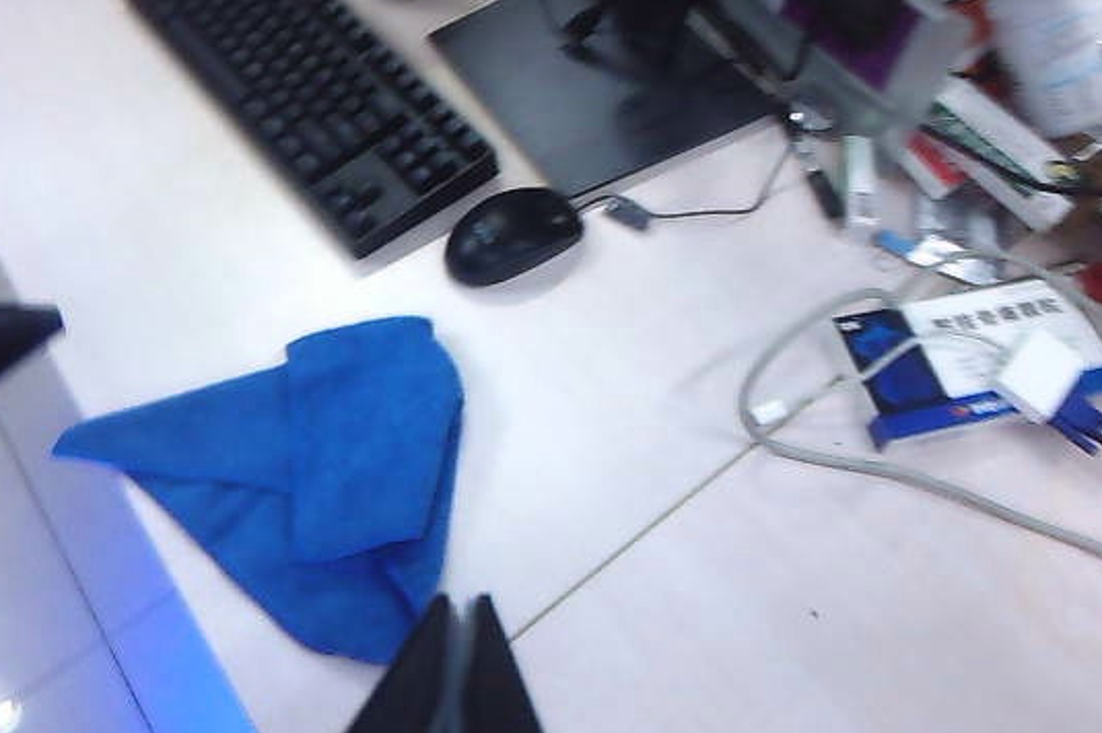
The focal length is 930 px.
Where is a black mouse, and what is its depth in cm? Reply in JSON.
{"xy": [515, 229], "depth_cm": 68.7}
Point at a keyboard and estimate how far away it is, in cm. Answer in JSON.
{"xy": [345, 120], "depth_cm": 73.6}
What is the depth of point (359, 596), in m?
0.546
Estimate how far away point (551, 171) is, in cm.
75.2
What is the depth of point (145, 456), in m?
0.588
